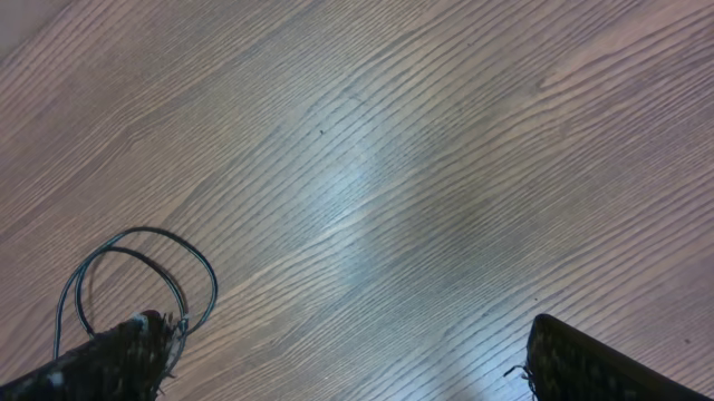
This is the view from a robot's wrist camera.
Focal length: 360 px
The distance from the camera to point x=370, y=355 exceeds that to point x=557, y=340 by 31.7 cm.
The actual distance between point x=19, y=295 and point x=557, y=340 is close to 58.1 cm.
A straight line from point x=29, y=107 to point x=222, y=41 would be 24.7 cm long.
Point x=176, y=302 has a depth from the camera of 41.8 cm.
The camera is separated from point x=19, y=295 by 43.6 cm.
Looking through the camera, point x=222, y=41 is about 39.6 cm away.
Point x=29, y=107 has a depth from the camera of 42.1 cm.
